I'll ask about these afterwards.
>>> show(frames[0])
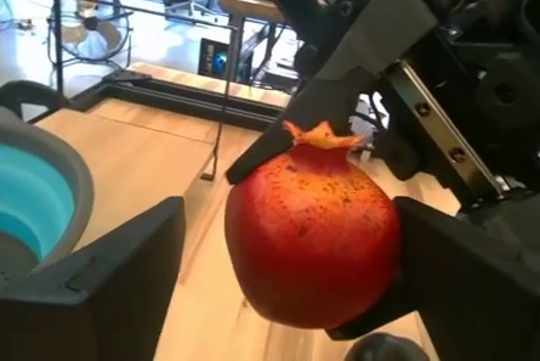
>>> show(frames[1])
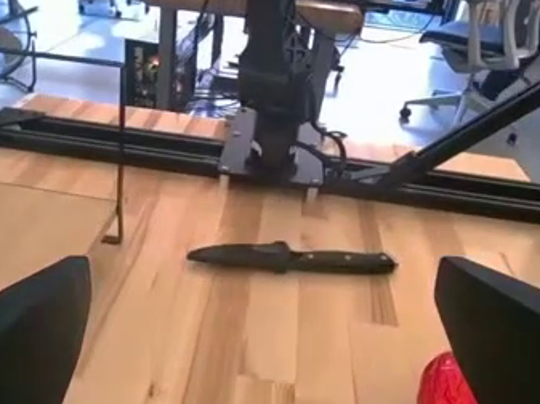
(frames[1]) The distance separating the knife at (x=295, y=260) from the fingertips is 400 mm.
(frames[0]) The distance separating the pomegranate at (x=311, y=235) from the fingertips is 22 mm.
